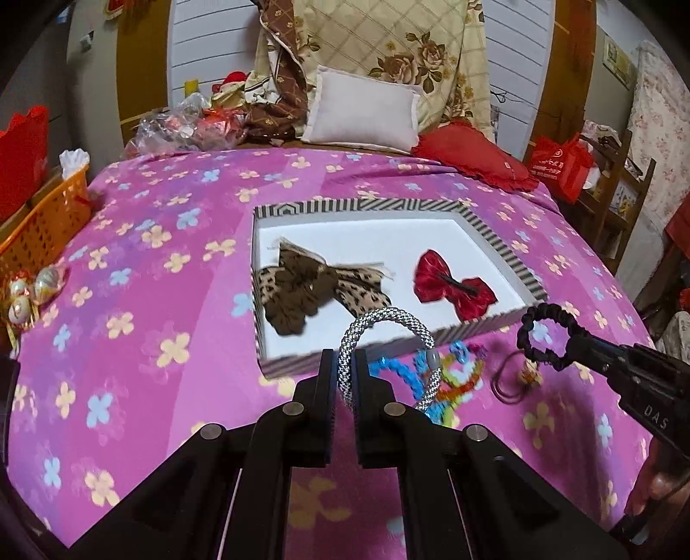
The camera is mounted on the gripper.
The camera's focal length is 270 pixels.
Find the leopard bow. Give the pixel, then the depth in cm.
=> (315, 286), 24.1 cm
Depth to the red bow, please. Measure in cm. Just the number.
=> 27.6
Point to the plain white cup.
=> Not in view.
